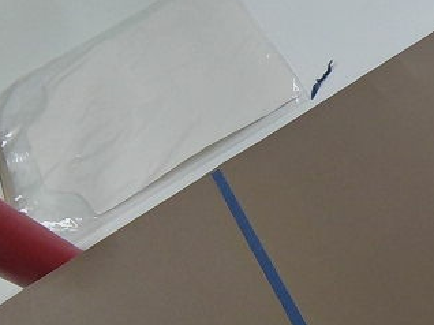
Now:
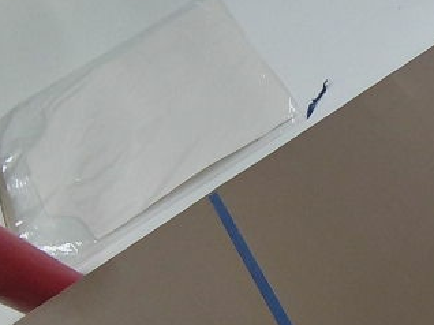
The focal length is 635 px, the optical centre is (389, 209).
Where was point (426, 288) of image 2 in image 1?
[430, 269]
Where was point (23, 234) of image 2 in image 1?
[23, 209]
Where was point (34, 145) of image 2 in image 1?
[35, 120]
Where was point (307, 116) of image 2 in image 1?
[311, 96]
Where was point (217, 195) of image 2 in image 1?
[220, 173]
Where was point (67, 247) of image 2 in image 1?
[67, 223]
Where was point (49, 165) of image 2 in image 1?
[50, 141]
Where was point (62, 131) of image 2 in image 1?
[63, 107]
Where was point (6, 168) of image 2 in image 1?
[5, 143]
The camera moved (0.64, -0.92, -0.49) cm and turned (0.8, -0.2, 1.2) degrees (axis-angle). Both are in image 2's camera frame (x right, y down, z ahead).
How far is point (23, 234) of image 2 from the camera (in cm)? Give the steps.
In image 1: (23, 209)
Lens distortion: small
With the camera's turn undone = (23, 209) rotated by (-0.8, 0.2, -1.2) degrees = (26, 225)
Shift in y = 225 - 234 = -9 px, too small to triangulate
Depth by eye ~ 77.5 cm
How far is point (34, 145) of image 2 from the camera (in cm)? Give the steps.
In image 1: (35, 120)
Lens distortion: small
With the camera's turn undone = (35, 120) rotated by (-0.8, 0.2, -1.2) degrees = (37, 137)
Shift in y = 137 - 145 = -8 px, too small to triangulate
Depth by eye ~ 84.2 cm
